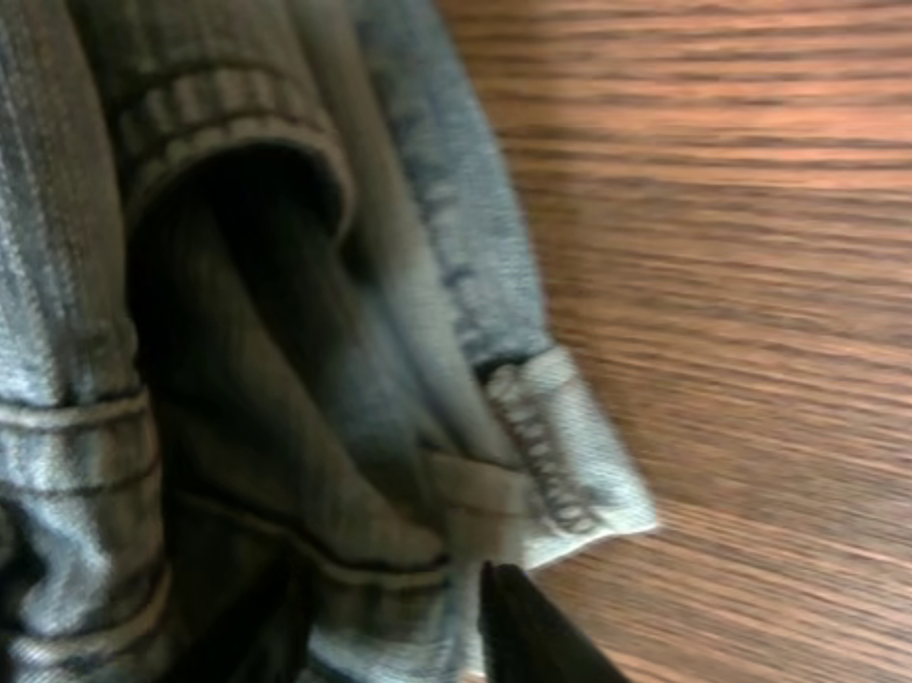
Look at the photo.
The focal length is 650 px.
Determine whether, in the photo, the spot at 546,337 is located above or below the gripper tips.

In the photo, the spot at 546,337 is above the gripper tips.

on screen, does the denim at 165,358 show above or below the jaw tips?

In the picture, the denim at 165,358 is above the jaw tips.

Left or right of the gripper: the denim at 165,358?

I'd say left.

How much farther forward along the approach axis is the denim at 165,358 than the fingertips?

0.023 m.

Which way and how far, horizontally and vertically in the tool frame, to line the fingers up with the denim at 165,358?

Move the gripper 0.037 m left and 0.027 m up.

